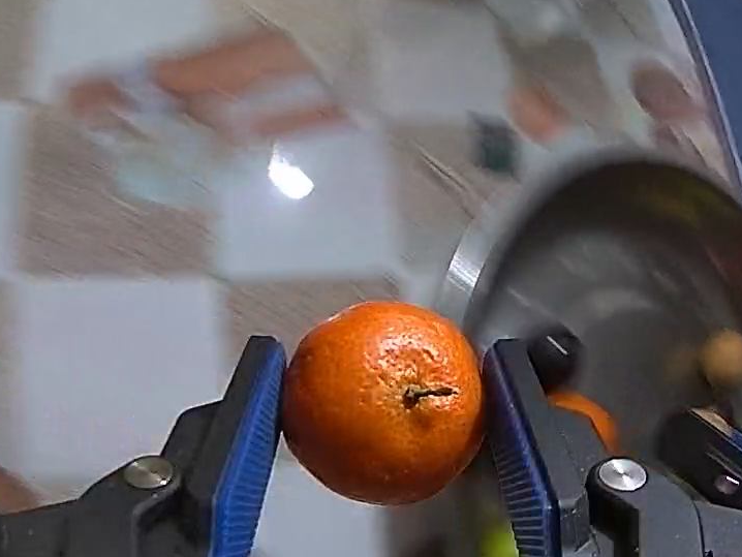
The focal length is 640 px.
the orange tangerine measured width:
1.4 inches
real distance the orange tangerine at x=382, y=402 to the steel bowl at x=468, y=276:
4.1 inches
